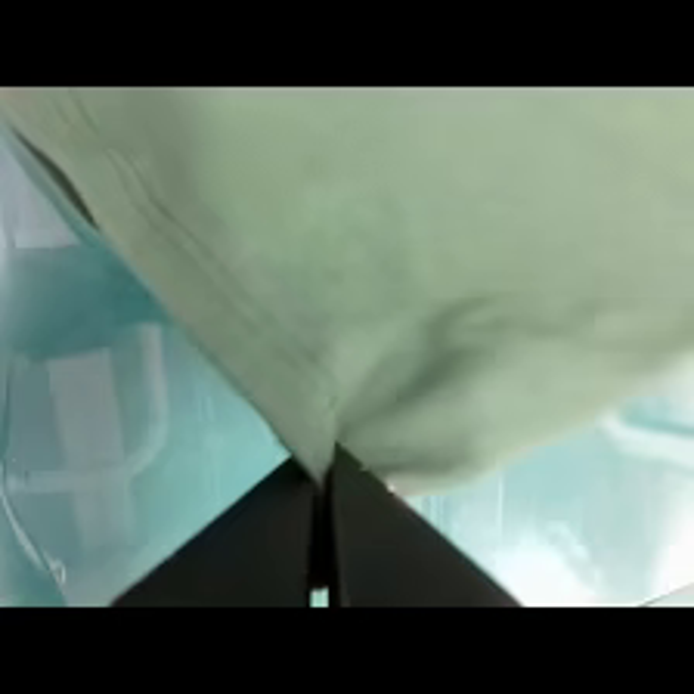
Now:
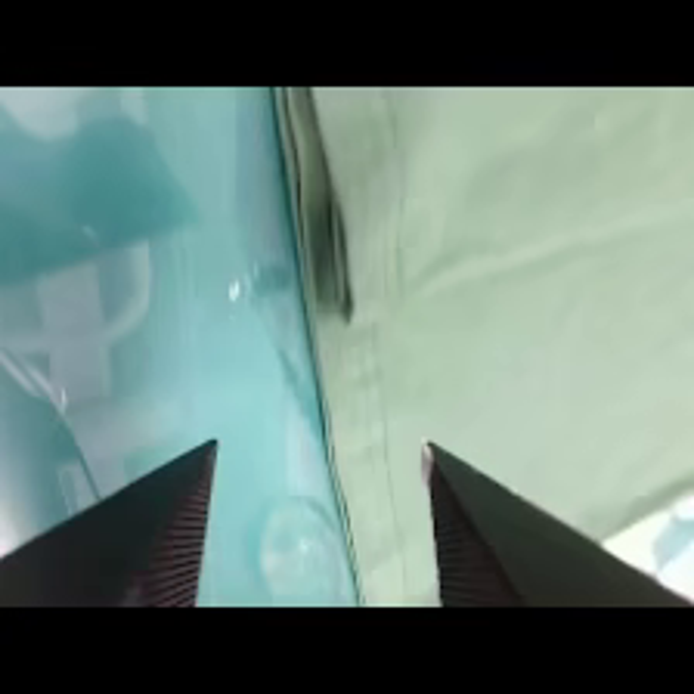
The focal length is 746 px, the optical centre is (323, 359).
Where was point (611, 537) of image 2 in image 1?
[541, 459]
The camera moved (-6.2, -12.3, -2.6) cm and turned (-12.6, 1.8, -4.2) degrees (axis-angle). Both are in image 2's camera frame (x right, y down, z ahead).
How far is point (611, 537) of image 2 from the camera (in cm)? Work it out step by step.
In image 1: (541, 459)
Lens distortion: small
Without the rotation = (541, 459) rotated by (12.6, -1.8, 4.2) degrees = (512, 309)
Shift in y = 309 - 537 = -228 px
Pixels from centre = 309 - 359 = -50 px
Depth = (focal length * move down - pixels from centre * move ahead) / shift = (746 * (-12.3) - (-50) * (-2.6)) / (-228) = (-9175.8 - 130) / (-228) = -9305.8 / (-228) = 40.8 cm
